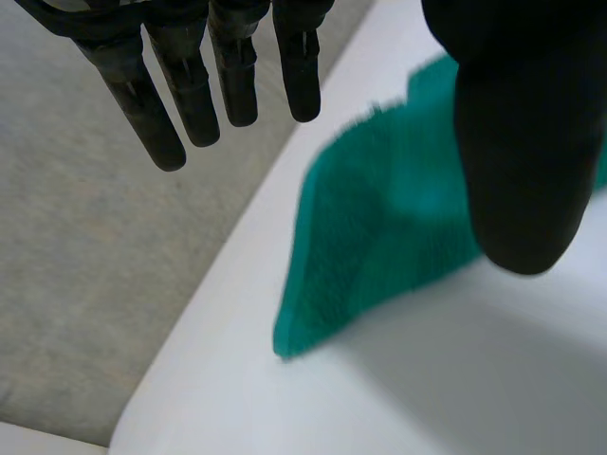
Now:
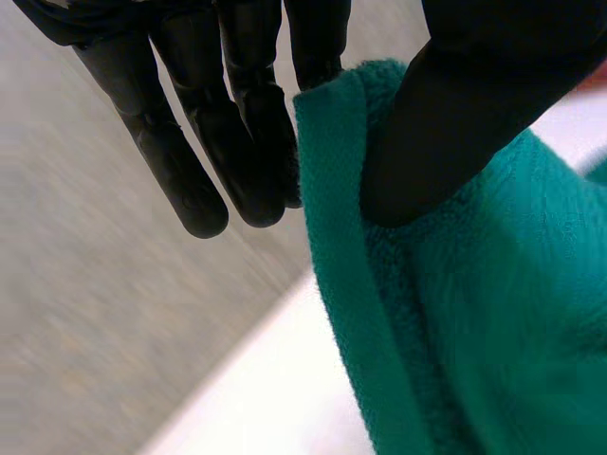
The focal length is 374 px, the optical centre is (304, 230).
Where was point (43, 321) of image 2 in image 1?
[47, 169]
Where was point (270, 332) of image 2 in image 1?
[299, 144]
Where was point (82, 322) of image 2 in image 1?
[91, 165]
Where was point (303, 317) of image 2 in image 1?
[332, 112]
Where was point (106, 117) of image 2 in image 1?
out of view
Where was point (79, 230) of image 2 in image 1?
[50, 56]
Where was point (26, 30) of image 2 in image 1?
out of view
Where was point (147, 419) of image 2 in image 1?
[191, 259]
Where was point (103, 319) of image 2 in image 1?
[113, 160]
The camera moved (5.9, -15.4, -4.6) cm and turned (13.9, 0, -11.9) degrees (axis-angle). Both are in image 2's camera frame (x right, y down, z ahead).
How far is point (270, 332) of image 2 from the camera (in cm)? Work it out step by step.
Match in image 1: (299, 144)
Lens distortion: small
Corrected for the turn = (299, 144) rotated by (-13.9, 0, 11.9) degrees = (307, 236)
Shift in y = 236 - 332 = -96 px
Pixels from centre = 236 - 230 = 6 px
Depth = (focal length * move down - pixels from centre * move ahead) / shift = (374 * (-15.4) - 6 * (-4.6)) / (-96) = (-5759.6 - (-27.6)) / (-96) = -5732 / (-96) = 59.7 cm
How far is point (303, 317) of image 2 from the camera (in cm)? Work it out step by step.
Match in image 1: (332, 112)
Lens distortion: small
Corrected for the turn = (332, 112) rotated by (-13.9, 0, 11.9) degrees = (344, 214)
Shift in y = 214 - 317 = -103 px
Pixels from centre = 214 - 230 = -16 px
Depth = (focal length * move down - pixels from centre * move ahead) / shift = (374 * (-15.4) - (-16) * (-4.6)) / (-103) = (-5759.6 - 73.6) / (-103) = -5833.2 / (-103) = 56.6 cm
